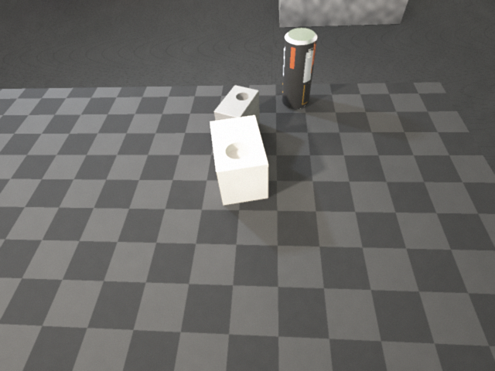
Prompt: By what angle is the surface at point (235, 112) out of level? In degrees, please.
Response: 2

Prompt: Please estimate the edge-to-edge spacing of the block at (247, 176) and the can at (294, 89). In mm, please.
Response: 128

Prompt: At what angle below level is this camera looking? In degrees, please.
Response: 52

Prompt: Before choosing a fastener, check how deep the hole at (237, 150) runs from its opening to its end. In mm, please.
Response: 14

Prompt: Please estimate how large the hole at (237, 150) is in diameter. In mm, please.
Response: 35

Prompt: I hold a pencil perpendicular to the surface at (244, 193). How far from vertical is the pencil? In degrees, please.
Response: 90

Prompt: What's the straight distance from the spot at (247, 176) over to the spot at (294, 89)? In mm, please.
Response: 229

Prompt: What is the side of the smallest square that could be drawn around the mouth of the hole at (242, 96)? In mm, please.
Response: 23

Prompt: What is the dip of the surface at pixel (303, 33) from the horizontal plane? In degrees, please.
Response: 0

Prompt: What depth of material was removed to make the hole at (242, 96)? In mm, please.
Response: 10

